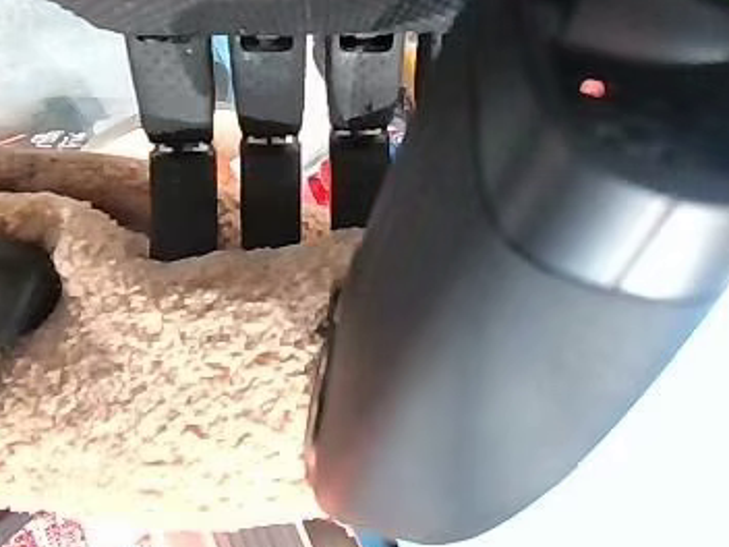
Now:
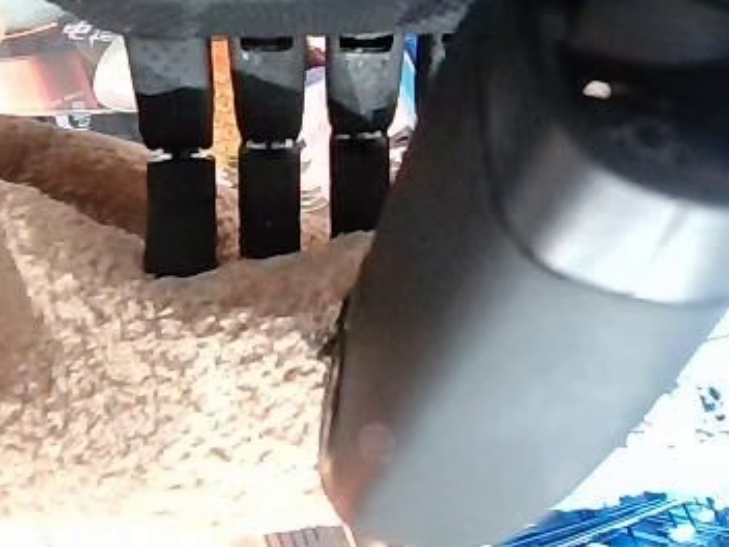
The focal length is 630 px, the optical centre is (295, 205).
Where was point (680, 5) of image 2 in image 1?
on the gripper
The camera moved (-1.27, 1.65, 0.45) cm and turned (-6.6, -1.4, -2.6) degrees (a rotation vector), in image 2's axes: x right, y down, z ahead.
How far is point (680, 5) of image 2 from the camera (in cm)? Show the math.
Match in image 1: it moves with the camera, so can't triangulate
Depth ≈ 5.5 cm
